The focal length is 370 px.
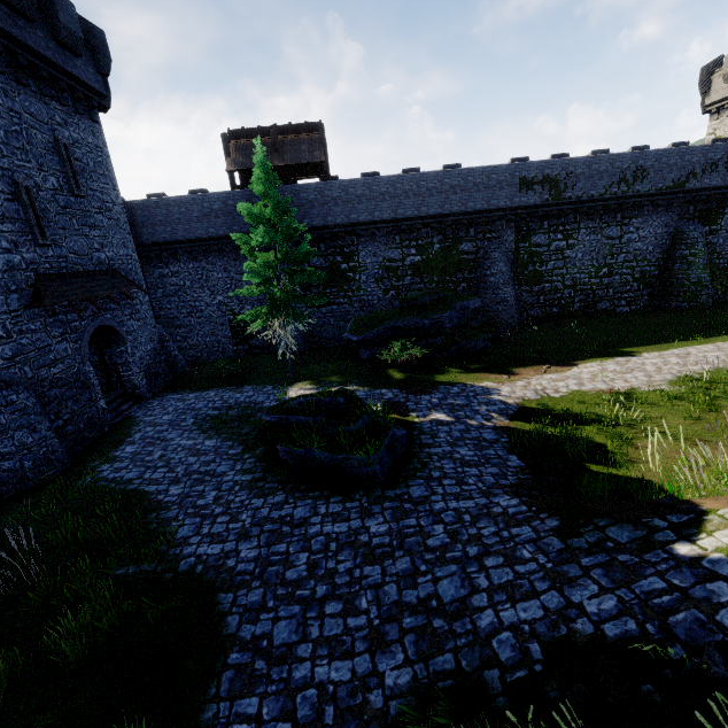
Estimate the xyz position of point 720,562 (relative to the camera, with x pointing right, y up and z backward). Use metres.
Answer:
(4.59, -2.55, -4.75)

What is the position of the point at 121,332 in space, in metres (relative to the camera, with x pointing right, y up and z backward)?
(-11.59, 1.52, -17.45)

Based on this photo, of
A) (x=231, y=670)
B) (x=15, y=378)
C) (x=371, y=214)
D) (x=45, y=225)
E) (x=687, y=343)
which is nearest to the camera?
(x=231, y=670)

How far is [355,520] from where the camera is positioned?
808 centimetres

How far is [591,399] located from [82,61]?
83.4ft

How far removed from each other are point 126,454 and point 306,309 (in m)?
15.2

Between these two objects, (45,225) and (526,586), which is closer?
(526,586)

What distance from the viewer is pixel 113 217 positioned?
17946mm

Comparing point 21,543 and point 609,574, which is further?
point 21,543

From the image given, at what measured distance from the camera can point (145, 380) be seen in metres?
18.8

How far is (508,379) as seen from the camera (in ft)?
53.2

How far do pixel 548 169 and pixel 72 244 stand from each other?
26.0m

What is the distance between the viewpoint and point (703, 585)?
4.57m

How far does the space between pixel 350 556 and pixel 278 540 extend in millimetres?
1768

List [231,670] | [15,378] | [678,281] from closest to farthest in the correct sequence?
[231,670] → [15,378] → [678,281]

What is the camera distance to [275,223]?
676 inches

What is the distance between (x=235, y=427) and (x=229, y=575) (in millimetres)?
7719

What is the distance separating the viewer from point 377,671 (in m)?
5.25

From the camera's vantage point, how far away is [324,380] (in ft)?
59.0

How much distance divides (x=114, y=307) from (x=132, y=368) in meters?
3.03

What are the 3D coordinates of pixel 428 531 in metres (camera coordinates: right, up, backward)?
(1.29, -3.34, -7.36)

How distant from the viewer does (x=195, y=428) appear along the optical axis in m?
14.5

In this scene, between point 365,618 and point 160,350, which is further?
point 160,350
